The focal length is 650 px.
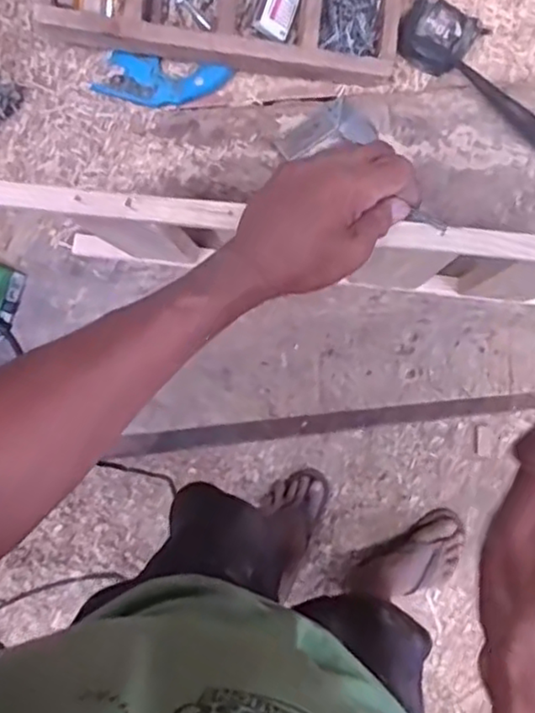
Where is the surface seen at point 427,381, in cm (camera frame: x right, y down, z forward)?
(18.1, 2.4, 71.5)

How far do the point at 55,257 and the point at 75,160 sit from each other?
11.2cm

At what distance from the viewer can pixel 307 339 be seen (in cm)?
71.8

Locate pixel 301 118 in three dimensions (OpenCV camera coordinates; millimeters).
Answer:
(42, -277, 721)

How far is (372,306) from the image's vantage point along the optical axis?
709 mm

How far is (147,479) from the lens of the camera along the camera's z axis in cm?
145.6

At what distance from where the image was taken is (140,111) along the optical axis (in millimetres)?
737

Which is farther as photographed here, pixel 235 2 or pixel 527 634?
pixel 235 2

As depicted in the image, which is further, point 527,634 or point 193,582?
point 193,582

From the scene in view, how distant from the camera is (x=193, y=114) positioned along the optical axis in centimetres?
74.1

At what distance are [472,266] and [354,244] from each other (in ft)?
1.012

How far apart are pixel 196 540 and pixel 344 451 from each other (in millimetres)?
696

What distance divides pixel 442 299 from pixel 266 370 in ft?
0.688

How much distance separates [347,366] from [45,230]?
0.368 meters

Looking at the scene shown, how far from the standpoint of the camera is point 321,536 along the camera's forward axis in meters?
1.457

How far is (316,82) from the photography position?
2.427 feet

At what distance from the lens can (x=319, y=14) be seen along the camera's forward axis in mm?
657

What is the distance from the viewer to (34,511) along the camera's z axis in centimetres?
38.2

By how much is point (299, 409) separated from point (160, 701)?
378 millimetres

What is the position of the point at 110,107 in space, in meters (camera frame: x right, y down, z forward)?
(-0.176, -0.289, 0.737)
